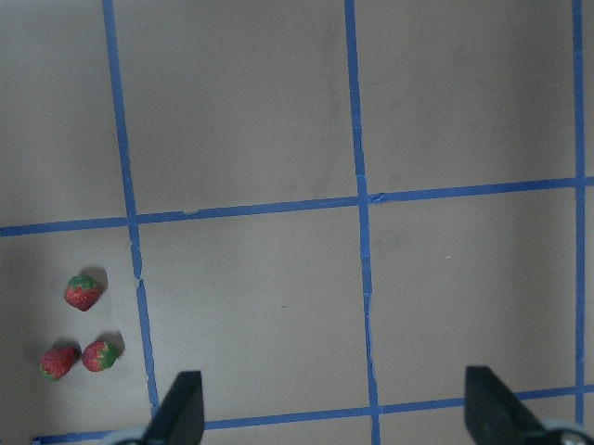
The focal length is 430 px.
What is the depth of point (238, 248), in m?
0.458
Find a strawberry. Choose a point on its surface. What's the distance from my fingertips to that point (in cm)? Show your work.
Where the fingertips would meet: pixel (331, 379), depth ≈ 16.0 cm
Strawberry: pixel (83, 291), depth ≈ 43.1 cm
Forward = object depth - fingertip depth = 43.1 - 16.0 = 27.1 cm
Right of the fingertips ≈ -22.7 cm
Down from the fingertips ≈ 1.0 cm
Straight-line distance = √(forward² + right² + down²) = √(27.1² + (-22.7)² + 1.0²) = 35.4 cm
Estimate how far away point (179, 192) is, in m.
0.450
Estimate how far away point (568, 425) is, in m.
0.489
